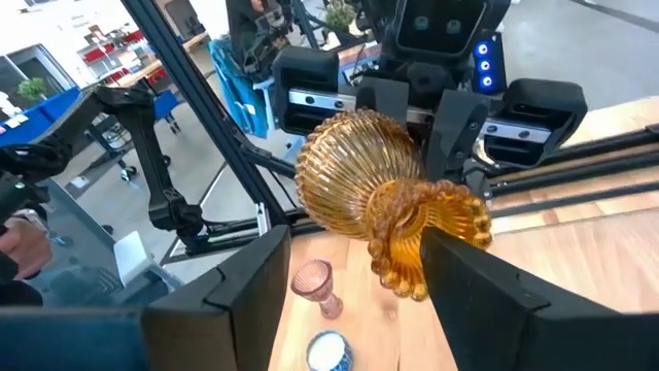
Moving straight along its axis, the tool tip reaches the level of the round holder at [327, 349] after 253 mm.
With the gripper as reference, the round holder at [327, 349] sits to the left.
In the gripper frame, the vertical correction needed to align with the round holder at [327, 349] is 318 mm down.
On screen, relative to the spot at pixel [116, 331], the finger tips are higher.
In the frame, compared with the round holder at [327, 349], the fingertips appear higher.
